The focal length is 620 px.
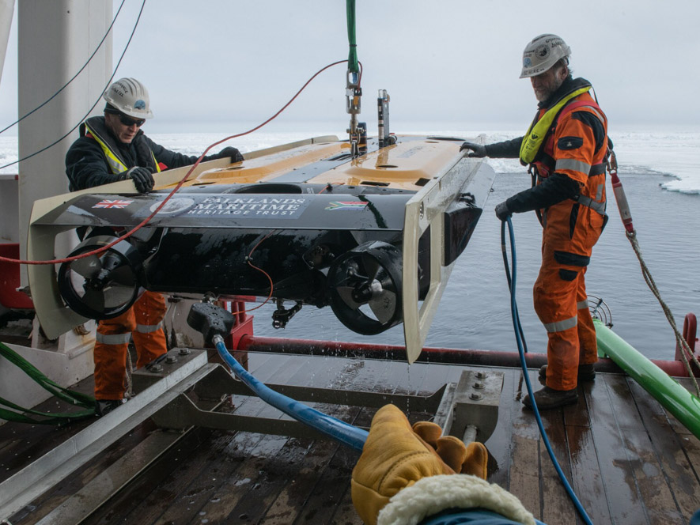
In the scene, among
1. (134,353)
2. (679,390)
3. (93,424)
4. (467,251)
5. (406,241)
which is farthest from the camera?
(467,251)

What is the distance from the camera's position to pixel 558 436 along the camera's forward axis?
2845 millimetres

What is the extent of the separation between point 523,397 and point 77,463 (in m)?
2.18

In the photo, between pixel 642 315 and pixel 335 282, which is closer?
pixel 335 282

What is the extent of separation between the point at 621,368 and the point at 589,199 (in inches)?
44.4

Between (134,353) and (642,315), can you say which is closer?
(134,353)

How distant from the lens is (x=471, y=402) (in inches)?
99.9

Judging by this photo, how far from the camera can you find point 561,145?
2.91 meters

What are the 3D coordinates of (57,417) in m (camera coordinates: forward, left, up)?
(3.03, 1.39, -0.74)

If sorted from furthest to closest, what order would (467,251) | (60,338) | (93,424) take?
1. (467,251)
2. (60,338)
3. (93,424)

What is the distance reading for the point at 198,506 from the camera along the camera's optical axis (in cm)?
236

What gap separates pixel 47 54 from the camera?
3467 mm

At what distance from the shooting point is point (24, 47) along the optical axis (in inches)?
138

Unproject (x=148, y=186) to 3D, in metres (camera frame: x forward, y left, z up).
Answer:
(2.72, 0.87, 0.33)

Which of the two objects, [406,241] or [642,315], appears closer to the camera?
[406,241]

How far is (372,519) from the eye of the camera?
1.08 meters

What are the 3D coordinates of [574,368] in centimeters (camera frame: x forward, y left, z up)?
(308, -113, -53)

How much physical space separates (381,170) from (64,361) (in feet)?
6.91

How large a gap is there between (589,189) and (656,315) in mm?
3644

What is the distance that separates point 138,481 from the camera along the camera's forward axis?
8.30ft

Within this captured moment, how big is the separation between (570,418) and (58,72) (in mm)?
3277

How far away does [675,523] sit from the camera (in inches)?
85.1

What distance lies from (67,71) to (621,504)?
346cm
